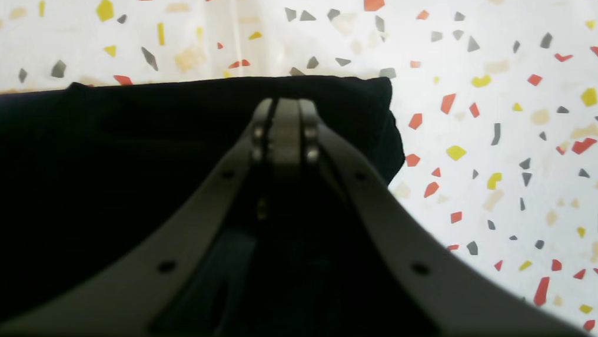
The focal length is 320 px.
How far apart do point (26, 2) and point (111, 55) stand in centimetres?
5.7

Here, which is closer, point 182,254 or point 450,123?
point 182,254

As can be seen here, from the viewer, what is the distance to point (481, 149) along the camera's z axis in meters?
0.217

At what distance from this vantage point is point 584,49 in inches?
8.46

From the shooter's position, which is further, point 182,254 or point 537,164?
point 537,164

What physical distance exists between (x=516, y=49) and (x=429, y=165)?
9.5cm

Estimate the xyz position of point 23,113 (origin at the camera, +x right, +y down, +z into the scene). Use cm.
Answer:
(-15.1, -3.0, 17.1)

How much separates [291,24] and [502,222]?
194 mm

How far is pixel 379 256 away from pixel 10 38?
242mm

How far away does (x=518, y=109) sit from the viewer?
216 mm

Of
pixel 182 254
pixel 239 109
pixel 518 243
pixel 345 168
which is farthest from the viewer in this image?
pixel 518 243

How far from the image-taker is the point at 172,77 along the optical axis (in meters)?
0.192

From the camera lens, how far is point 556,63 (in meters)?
0.214

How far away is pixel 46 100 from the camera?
175mm

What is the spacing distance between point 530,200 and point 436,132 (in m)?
0.083

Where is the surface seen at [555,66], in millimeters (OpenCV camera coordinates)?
(171, -68, 215)

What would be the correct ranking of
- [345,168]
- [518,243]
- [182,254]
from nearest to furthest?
[182,254] < [345,168] < [518,243]

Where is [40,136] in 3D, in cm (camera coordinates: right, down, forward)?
(-14.1, -1.7, 17.0)

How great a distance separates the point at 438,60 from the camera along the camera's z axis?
20.7 centimetres

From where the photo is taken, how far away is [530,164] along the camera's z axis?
0.728 ft

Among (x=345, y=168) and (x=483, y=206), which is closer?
(x=345, y=168)

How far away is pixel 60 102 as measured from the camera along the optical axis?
173 millimetres

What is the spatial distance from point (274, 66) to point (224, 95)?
3.7 centimetres
